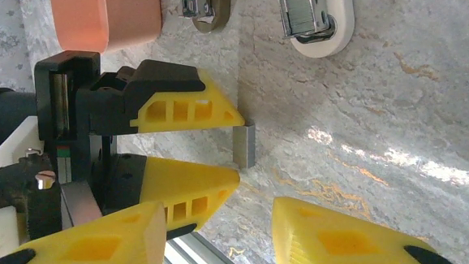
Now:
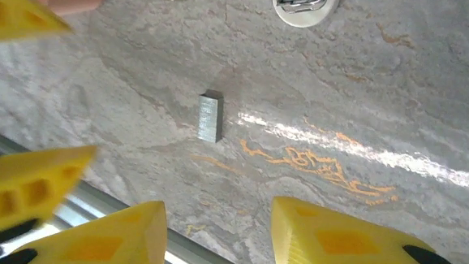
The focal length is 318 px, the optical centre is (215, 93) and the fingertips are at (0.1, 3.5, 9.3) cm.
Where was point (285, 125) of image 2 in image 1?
[310, 156]
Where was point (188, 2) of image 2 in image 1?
[223, 34]
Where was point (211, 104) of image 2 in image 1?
[245, 131]
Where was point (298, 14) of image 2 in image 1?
[311, 44]
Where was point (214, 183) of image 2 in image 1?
[250, 209]
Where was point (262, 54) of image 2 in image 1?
[286, 83]
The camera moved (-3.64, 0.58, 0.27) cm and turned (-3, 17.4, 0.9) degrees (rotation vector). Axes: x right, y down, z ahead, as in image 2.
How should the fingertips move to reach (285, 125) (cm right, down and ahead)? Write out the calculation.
Match in image 1: (310, 156)
Lens distortion: small
Corrected for the turn = (310, 156) rotated by (3, -17.4, -0.9) degrees = (211, 136)
Parallax in x = 211 − 285 = -74 px
Pixels from centre = 211 − 215 = -4 px
Depth = (focal length × move right − pixels from centre × move ahead) / parallax = (318 × (-3.64) − (-4) × 0.27) / (-74) = (-1157.52 − (-1.08)) / (-74) = -1156.44 / (-74) = 15.6 cm
Right of the camera = (x − centre x) × depth / focal length = (285 − 215) × 15.6 / 318 = 3.4 cm
Down from the camera = (y − centre y) × depth / focal length = (125 − 93) × 15.6 / 318 = 1.6 cm
From the fingertips = (right, down, depth) − fingertips = (3.4, 1.6, 15.6) − (0.1, 3.5, 9.3) = (3.3, -1.9, 6.3) cm
Between the fingers? no
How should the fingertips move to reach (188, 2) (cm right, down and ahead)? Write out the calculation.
Match in image 1: (223, 34)
Lens distortion: small
Corrected for the turn = (223, 34) rotated by (3, -17.4, -0.9) degrees = (122, 14)
Parallax in x = 122 − 188 = -66 px
Pixels from centre = 122 − 215 = -93 px
Depth = (focal length × move right − pixels from centre × move ahead) / parallax = (318 × (-3.64) − (-93) × 0.27) / (-66) = (-1157.52 − (-25.11)) / (-66) = -1132.41 / (-66) = 17.2 cm
Right of the camera = (x − centre x) × depth / focal length = (188 − 215) × 17.2 / 318 = -1.5 cm
Down from the camera = (y − centre y) × depth / focal length = (2 − 93) × 17.2 / 318 = -4.9 cm
From the fingertips = (right, down, depth) − fingertips = (-1.5, -4.9, 17.2) − (0.1, 3.5, 9.3) = (-1.6, -8.4, 7.9) cm
Between the fingers? no
